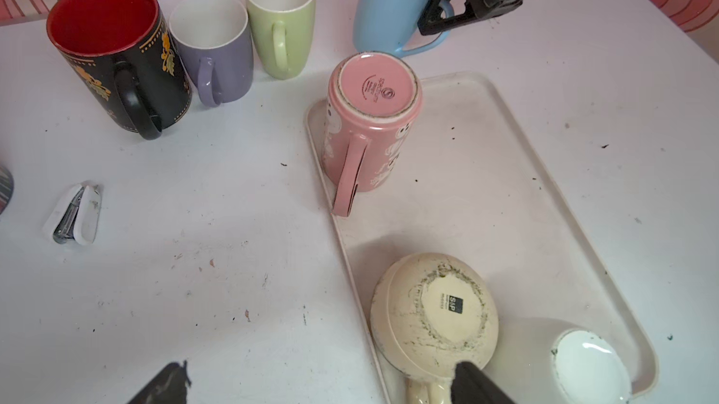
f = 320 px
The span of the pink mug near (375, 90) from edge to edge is 7.5 centimeters.
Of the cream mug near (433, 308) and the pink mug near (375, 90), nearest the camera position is the cream mug.
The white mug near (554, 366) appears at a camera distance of 21.6 centimeters.
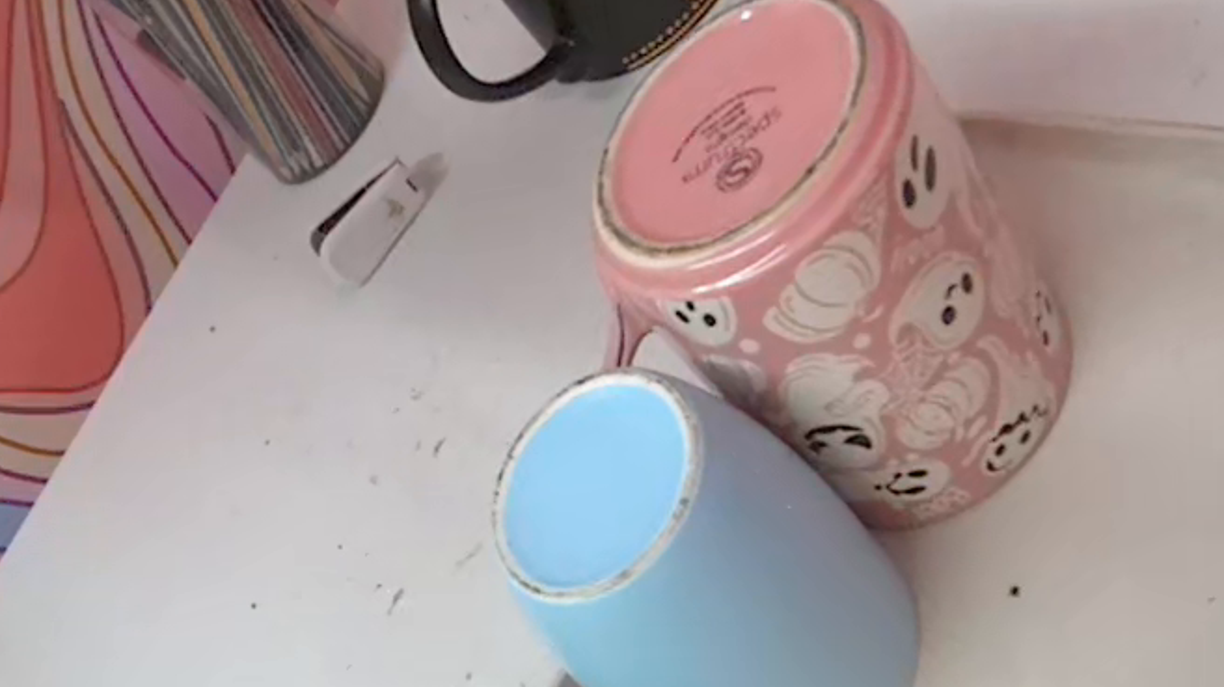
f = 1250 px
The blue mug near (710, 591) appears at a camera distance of 27.9 centimeters.
